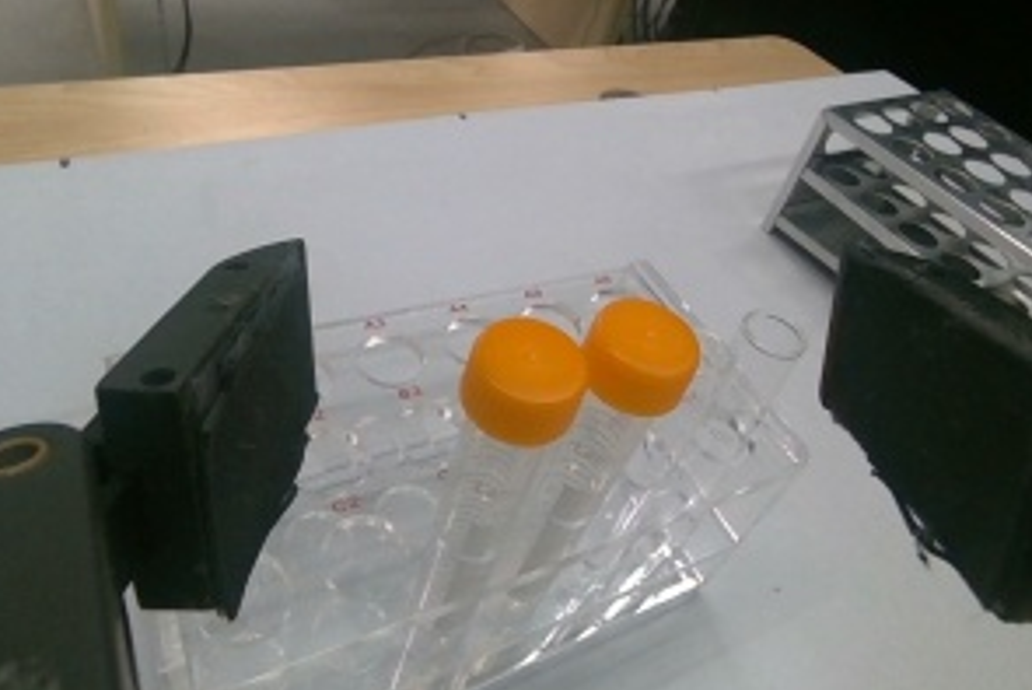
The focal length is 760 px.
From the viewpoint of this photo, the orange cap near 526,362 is 0.13 metres away.
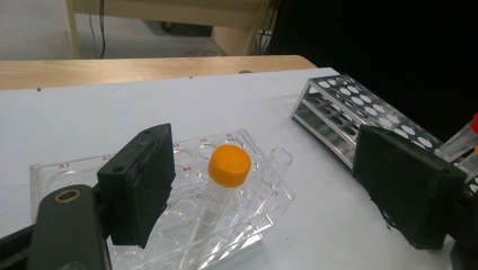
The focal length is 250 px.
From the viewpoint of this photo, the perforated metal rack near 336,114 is 0.36 metres away.
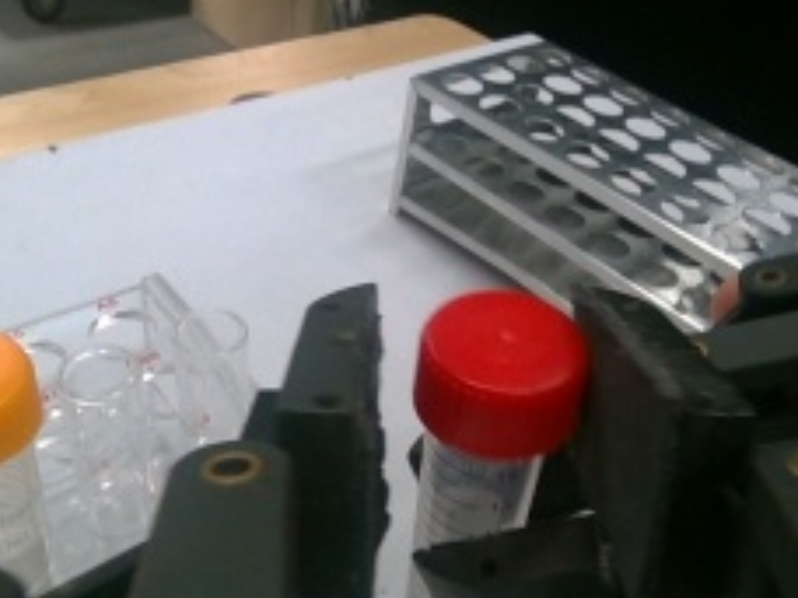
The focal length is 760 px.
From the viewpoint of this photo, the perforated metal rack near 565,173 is 0.30 metres away.
